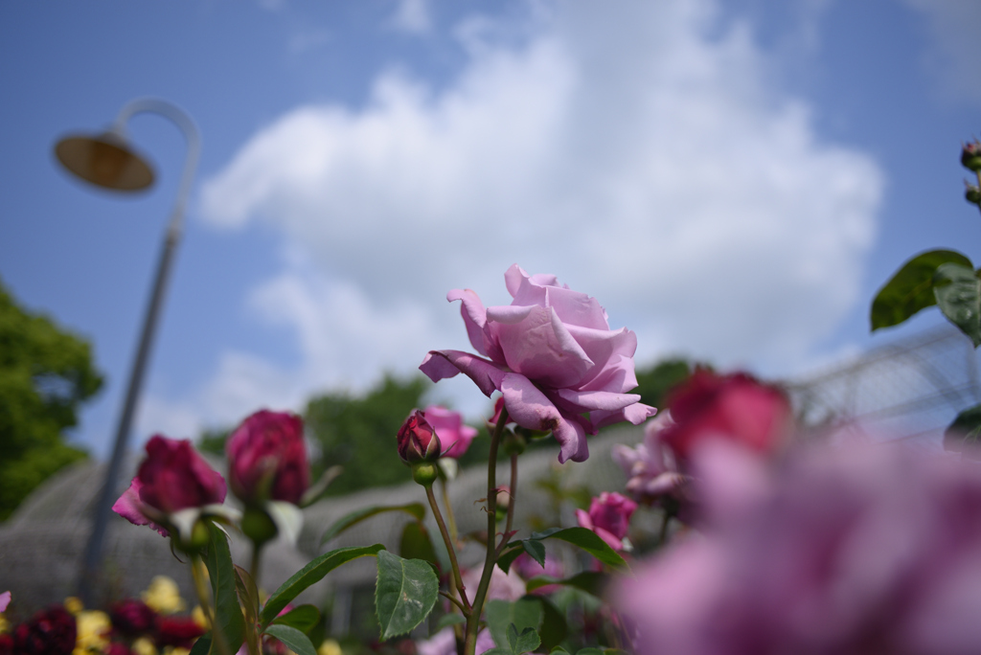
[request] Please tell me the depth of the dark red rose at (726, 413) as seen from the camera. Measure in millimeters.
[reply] 424
